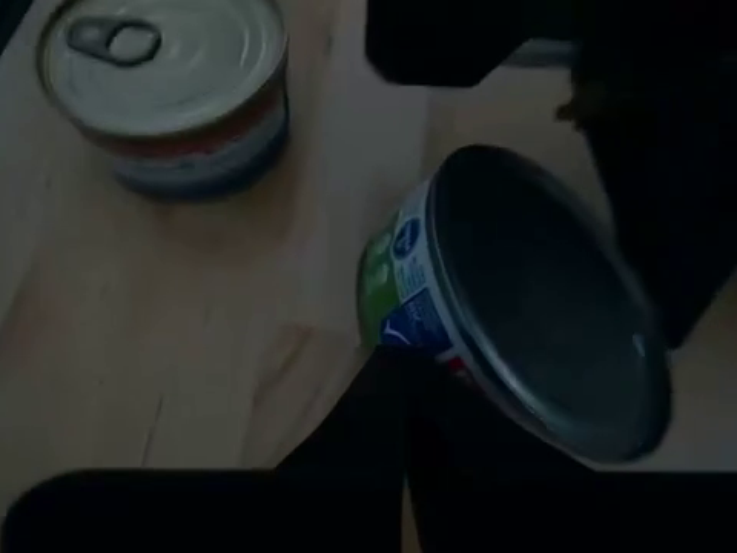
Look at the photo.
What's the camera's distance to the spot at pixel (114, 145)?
6.2 in from the camera.
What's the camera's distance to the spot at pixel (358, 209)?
7.5 in from the camera.
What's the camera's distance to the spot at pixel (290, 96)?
8.5 in from the camera.
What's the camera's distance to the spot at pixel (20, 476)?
5.7 in from the camera.
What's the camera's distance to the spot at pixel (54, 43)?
6.6 in from the camera.
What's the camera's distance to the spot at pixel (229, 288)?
6.9 in from the camera.
